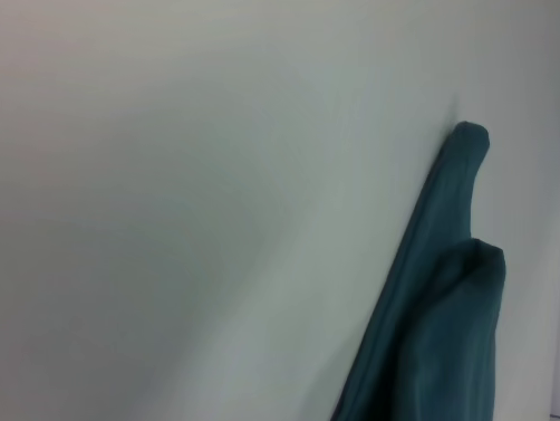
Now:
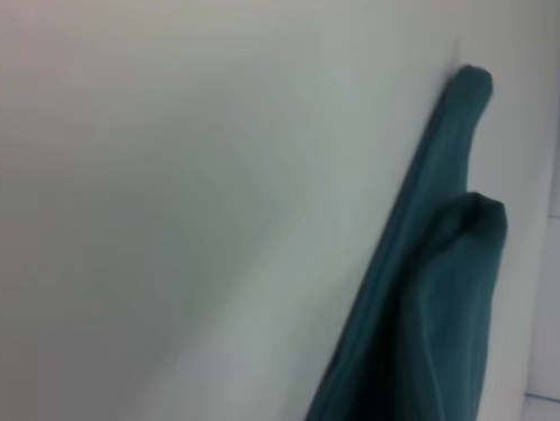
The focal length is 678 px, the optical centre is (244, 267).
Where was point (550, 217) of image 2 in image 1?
out of view
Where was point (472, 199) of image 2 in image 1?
[473, 245]
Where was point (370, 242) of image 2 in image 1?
[372, 300]
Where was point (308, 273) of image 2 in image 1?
[309, 338]
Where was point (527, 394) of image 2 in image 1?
[552, 417]
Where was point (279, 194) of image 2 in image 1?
[278, 274]
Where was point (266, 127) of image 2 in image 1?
[263, 220]
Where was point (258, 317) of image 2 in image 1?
[261, 386]
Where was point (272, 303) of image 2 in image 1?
[275, 371]
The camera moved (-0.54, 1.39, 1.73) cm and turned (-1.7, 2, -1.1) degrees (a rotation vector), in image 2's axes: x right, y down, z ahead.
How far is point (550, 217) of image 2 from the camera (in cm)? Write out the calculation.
Same point in image 1: out of view, so can't triangulate
Estimated depth ≈ 100.9 cm
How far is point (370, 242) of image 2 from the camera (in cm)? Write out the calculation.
Same point in image 1: (372, 300)
Lens distortion: small
Without the rotation = (372, 300) rotated by (1.7, -2, 1.1) degrees = (347, 282)
Shift in y = 282 - 242 = 40 px
Pixels from centre = 282 - 267 = 15 px
Depth = (focal length · move down - pixels from centre · move ahead) / shift = (678 · 1.39 - 15 · 1.73) / 40 = (942.42 - 25.95) / 40 = 916.47 / 40 = 22.9 cm
